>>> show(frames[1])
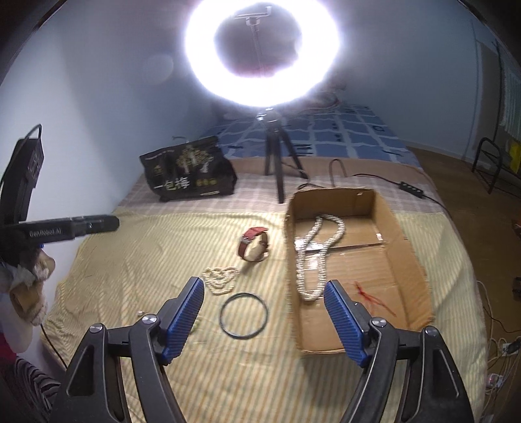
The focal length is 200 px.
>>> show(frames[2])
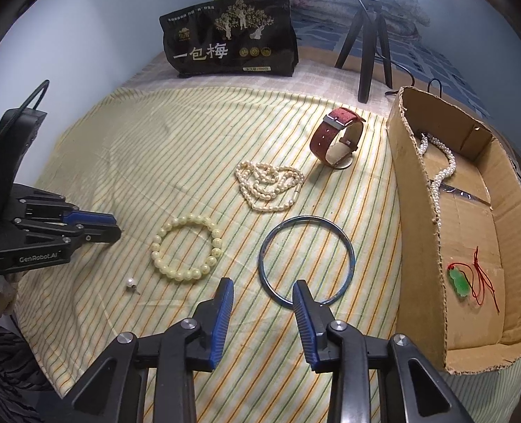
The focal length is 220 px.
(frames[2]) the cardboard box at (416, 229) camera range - 11.5 cm
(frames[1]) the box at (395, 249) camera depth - 26.1 cm
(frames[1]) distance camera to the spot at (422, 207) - 35.0 cm
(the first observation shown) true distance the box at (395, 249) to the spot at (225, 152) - 65.1 cm
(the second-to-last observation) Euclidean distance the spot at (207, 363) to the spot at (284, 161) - 52.6 cm
